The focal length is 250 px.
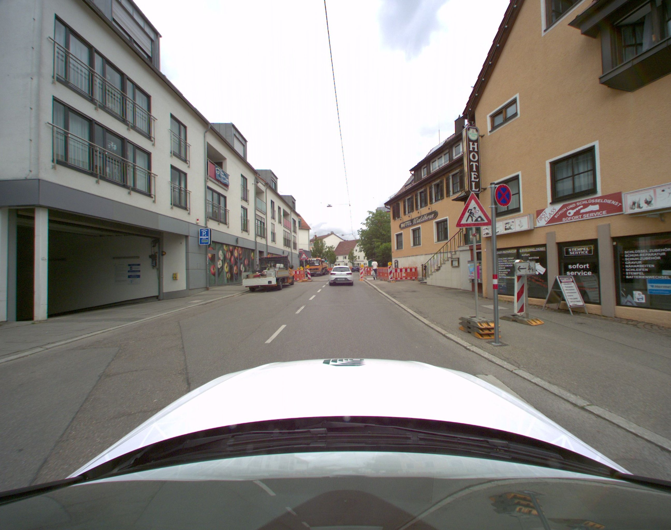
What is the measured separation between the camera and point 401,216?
22275mm

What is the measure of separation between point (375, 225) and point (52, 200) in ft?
102

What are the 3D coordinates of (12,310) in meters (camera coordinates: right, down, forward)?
(-10.68, 1.50, 8.18)

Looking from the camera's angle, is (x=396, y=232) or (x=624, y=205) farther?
(x=396, y=232)

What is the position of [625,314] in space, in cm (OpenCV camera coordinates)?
(703, 123, 618)

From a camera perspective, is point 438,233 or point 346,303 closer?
point 346,303

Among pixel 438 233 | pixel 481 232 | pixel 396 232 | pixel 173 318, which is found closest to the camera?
pixel 173 318

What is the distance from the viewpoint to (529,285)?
8821 mm

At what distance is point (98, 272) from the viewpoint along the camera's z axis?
48.9 feet

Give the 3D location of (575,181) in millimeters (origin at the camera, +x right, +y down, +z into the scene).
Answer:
(6959, -2403, 7426)

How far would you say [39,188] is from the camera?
778 centimetres

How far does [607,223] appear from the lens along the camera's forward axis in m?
6.46

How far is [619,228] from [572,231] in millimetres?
996

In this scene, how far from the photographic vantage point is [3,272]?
801cm

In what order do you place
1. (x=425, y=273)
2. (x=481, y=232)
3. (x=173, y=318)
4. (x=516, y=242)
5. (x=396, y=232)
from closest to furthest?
(x=173, y=318), (x=516, y=242), (x=481, y=232), (x=425, y=273), (x=396, y=232)

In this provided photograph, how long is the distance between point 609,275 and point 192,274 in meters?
17.9

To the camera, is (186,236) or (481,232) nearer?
(481,232)

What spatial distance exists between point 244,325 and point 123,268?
13331mm

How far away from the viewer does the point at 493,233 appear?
9530 millimetres

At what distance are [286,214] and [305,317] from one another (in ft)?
111

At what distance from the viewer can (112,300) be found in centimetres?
1481

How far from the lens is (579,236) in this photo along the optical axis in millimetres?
7082

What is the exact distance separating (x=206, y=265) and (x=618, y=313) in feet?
60.8
